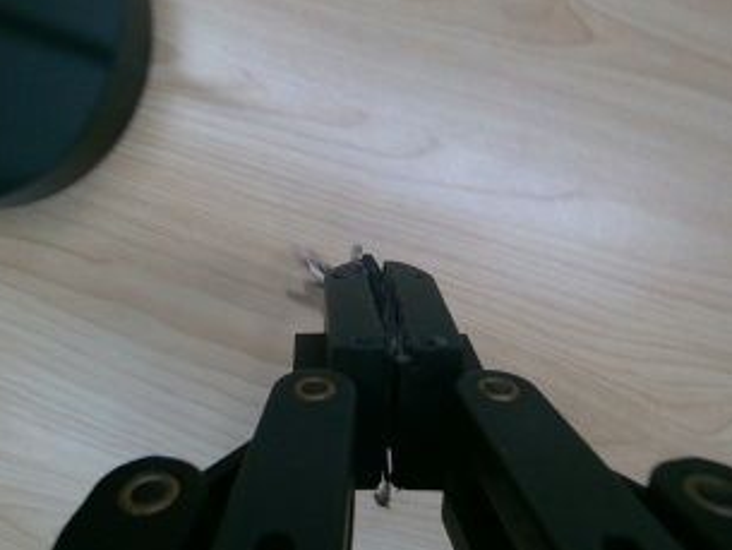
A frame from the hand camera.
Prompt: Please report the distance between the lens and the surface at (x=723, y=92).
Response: Depth: 229mm.

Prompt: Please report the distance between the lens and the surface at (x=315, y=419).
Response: Depth: 67mm.

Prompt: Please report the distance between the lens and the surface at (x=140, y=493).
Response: Depth: 56mm.

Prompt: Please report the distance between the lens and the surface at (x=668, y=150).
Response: Depth: 230mm.

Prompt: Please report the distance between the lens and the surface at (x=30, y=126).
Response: Depth: 215mm.

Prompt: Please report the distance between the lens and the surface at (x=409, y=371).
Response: Depth: 82mm.

